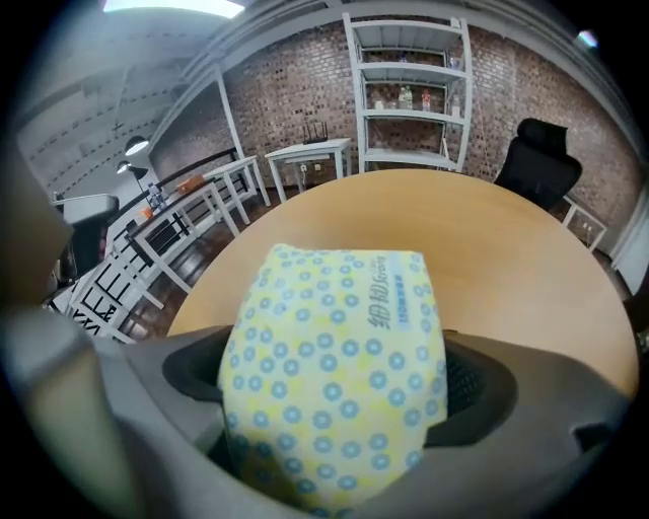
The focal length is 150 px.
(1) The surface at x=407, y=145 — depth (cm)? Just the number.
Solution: 141
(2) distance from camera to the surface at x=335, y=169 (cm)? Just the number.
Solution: 195
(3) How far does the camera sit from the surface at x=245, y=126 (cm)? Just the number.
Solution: 179
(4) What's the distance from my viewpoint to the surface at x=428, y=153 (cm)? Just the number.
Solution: 127
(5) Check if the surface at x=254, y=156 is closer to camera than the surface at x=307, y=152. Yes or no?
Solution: no
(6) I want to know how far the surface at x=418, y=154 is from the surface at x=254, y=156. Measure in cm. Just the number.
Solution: 190
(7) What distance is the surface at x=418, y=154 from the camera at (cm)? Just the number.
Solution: 122
